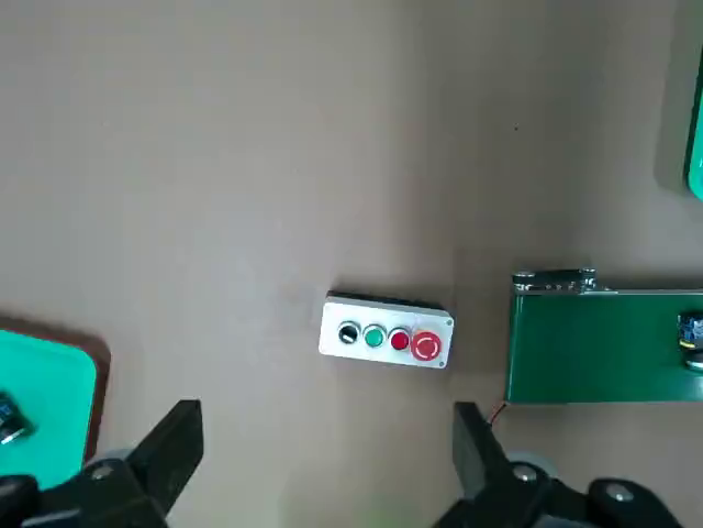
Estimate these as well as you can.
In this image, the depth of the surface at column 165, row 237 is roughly fifty-nine centimetres.
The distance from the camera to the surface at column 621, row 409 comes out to sixty-five centimetres.
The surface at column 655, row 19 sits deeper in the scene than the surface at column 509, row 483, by forty-six centimetres.
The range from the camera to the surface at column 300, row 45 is fifty-five centimetres.
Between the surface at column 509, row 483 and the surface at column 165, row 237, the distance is fifty-nine centimetres.
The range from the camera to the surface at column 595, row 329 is fifty-six centimetres.
